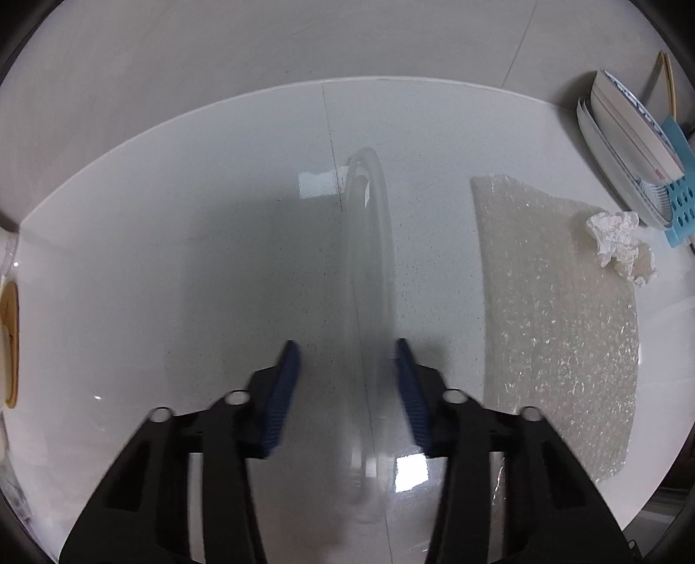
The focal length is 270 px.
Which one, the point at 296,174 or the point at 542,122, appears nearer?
the point at 296,174

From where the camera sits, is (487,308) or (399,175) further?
(399,175)

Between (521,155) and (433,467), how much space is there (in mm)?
229

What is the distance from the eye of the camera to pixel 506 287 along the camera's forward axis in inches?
5.20

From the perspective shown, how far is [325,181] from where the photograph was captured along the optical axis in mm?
153

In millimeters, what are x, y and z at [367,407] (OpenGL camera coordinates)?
(10, -58, -118)

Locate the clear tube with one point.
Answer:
(369, 269)

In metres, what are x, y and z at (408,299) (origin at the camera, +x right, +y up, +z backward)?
(0.032, -0.007, -0.132)

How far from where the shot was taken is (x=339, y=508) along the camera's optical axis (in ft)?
0.33

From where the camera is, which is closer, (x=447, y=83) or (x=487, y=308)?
(x=487, y=308)

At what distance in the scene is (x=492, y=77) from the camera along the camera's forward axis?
7.04 inches

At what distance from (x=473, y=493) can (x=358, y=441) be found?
8.0 cm

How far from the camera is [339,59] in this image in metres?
0.17

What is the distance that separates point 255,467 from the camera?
108mm

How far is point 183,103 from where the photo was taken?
16.8cm

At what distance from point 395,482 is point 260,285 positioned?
0.407ft

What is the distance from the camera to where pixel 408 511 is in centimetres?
10.0
